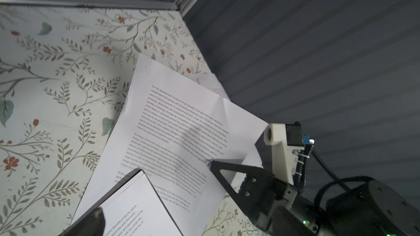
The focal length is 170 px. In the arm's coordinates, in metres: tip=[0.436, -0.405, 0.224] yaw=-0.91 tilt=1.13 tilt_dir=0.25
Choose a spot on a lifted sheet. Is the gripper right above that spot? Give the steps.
Lifted sheet: at (173, 129)
Going straight down, the gripper lands at: (90, 220)
Error right in the picture: about 0.072 m
Error up in the picture: about 0.115 m
Picture right, in the arm's axes = (cos(yaw), sin(yaw)) = (cos(-0.91), sin(-0.91)) = (0.614, -0.790)
Picture up, in the arm's axes = (-sin(yaw), cos(yaw)) = (0.790, 0.614)
Move = error right * picture right + error up * picture up = 0.072 * (0.614, -0.790) + 0.115 * (0.790, 0.614) = (0.135, 0.014) m
Goal = tip + move = (0.436, -0.405) + (0.135, 0.014) = (0.571, -0.391) m
Length of the move = sqrt(0.135^2 + 0.014^2) = 0.136 m
Lined up (within 0.02 m)? 0.136 >= 0.02, so no
